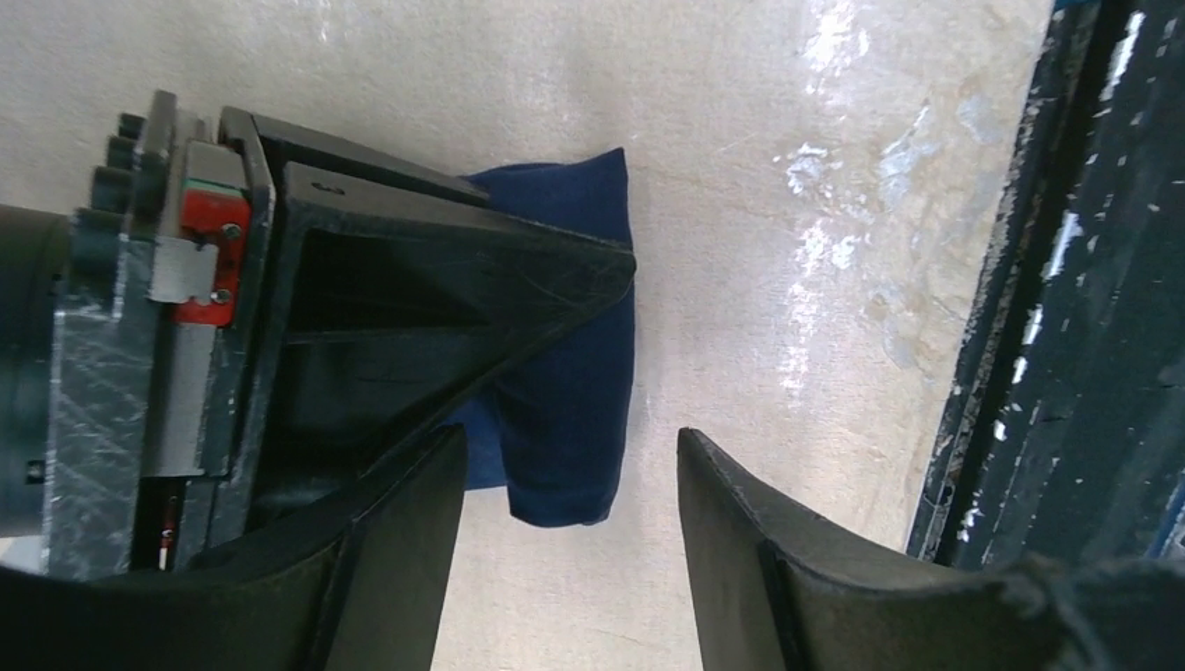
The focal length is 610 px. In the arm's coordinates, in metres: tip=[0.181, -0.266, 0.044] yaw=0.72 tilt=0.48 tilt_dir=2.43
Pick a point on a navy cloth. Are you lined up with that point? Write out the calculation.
Navy cloth: pixel (545, 418)
Spot straight below the gripper: (573, 426)
Error right in the image ≈ -0.006 m
Error up in the image ≈ 0.002 m
Image right, in the arm's axes = (cos(yaw), sin(yaw)) = (cos(0.72), sin(0.72)) = (0.752, 0.659)
Image up, in the arm's axes = (-sin(yaw), cos(yaw)) = (-0.659, 0.752)
Move = error right × image right + error up × image up = -0.006 × (0.752, 0.659) + 0.002 × (-0.659, 0.752) = (-0.006, -0.002) m
Target = tip + move = (0.181, -0.266) + (-0.006, -0.002) = (0.175, -0.268) m
Distance to move = √((-0.006)² + (-0.002)²) = 0.006 m
Lined up (within 0.02 m)? 0.006 < 0.02, so yes
